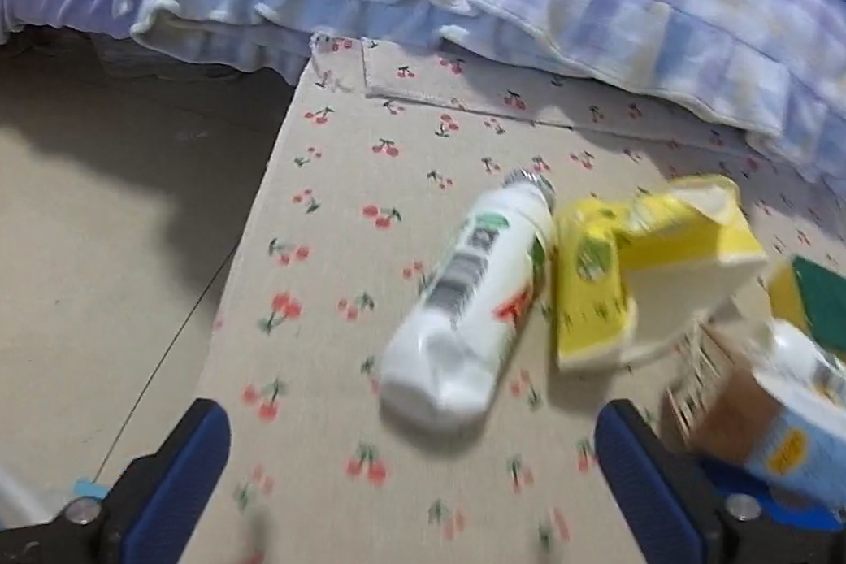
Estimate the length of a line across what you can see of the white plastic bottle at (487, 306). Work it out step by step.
True size ≈ 3.8 cm
Edges: (429, 282), (523, 321)
Size in pixels = sqrt((523 - 429)^2 + (321 - 282)^2) = 102 px
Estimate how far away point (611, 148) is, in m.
0.287
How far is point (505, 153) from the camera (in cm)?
26.5
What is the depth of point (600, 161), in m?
0.277
